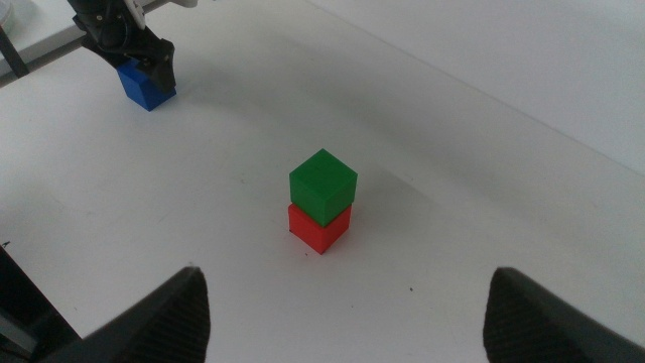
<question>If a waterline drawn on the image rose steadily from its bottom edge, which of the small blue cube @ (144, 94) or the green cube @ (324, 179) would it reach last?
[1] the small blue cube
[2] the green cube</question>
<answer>[1] the small blue cube</answer>
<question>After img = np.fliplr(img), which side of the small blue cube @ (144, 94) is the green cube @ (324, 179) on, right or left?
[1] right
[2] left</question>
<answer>[2] left</answer>
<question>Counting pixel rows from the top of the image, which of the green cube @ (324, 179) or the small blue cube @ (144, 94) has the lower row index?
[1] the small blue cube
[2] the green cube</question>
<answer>[1] the small blue cube</answer>
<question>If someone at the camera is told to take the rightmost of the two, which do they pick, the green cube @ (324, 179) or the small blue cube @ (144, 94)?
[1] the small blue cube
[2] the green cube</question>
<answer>[2] the green cube</answer>
